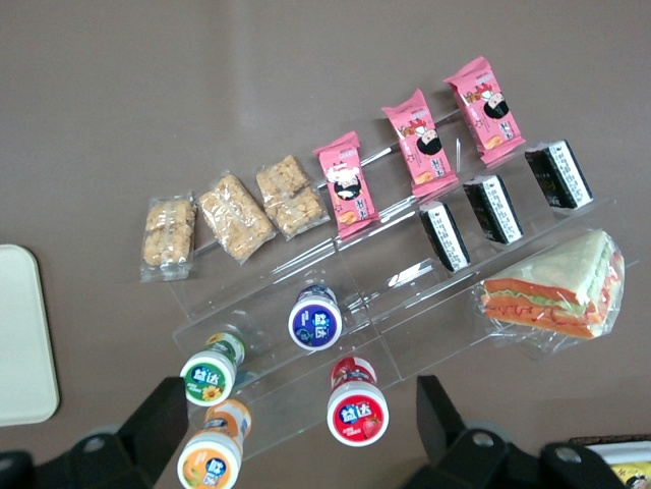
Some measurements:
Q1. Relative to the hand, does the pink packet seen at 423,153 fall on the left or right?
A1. Right.

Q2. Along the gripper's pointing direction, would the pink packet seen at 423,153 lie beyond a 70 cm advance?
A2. No.

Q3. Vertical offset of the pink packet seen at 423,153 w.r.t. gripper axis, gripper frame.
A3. Up by 12.3 cm.

